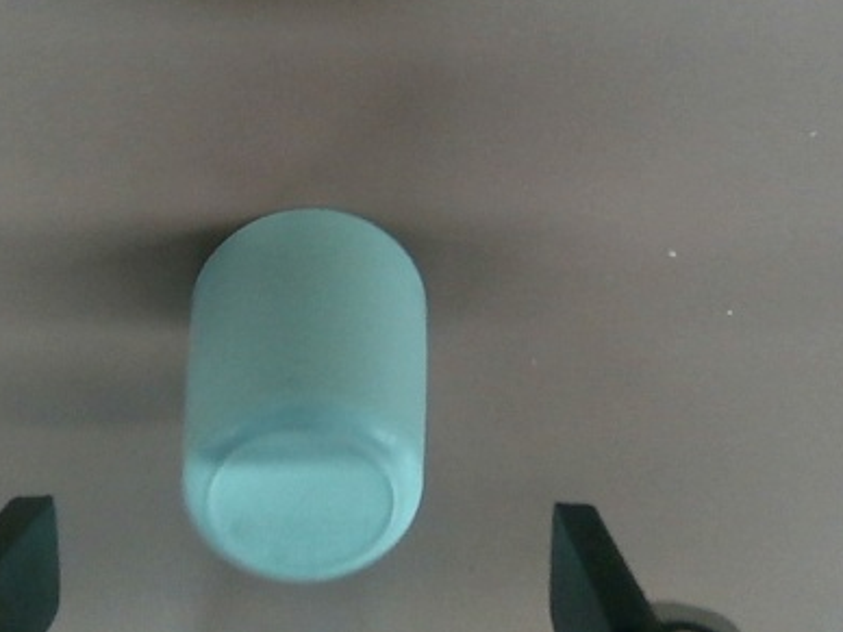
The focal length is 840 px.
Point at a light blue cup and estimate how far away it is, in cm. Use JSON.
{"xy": [307, 322], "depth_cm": 21.1}
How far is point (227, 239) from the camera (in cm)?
25.4
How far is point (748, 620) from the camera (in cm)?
33.9
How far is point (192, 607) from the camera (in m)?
0.32
